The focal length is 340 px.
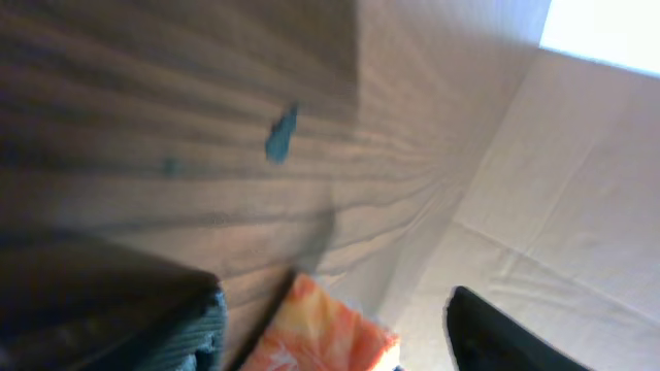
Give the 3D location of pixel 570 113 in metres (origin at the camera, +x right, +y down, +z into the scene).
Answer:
(0.477, -0.145, 0.664)

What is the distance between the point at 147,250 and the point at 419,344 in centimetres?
89.9

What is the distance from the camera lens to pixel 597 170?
649mm

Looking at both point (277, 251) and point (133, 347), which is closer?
point (133, 347)

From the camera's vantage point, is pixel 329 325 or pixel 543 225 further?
pixel 543 225

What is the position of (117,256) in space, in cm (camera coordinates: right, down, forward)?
(-4.1, 1.3, 6.3)

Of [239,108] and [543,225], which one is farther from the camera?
[543,225]

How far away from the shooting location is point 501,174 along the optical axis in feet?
2.395

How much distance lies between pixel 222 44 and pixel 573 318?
0.858m

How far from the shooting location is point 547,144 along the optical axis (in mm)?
687

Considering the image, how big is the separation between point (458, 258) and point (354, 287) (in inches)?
24.07

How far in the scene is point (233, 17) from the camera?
6.0cm

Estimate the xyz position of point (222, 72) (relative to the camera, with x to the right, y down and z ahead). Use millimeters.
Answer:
(-21, -22, 64)

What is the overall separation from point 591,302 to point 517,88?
17.88 inches

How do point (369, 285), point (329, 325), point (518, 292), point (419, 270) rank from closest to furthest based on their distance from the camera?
point (329, 325)
point (369, 285)
point (419, 270)
point (518, 292)

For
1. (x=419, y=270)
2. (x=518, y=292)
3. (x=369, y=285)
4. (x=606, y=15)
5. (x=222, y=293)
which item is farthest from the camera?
(x=518, y=292)

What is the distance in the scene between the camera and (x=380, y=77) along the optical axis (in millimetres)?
122

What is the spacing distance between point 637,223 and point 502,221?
0.229 meters

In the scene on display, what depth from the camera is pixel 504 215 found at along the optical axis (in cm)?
73.2

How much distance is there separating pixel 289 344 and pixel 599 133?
2.506 feet

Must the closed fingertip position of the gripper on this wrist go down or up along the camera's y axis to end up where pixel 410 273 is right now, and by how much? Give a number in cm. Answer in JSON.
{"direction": "down", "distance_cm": 11.2}

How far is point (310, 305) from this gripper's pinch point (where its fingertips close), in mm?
38

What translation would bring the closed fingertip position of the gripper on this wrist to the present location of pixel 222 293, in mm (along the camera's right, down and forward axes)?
(-32, -2, 4)

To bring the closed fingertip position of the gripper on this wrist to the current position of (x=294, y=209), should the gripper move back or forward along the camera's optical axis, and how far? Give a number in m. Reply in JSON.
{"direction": "forward", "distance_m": 0.018}

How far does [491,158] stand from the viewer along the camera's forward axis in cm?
73.9

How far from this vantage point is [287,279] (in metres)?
0.136

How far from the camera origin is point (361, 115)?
0.124 metres
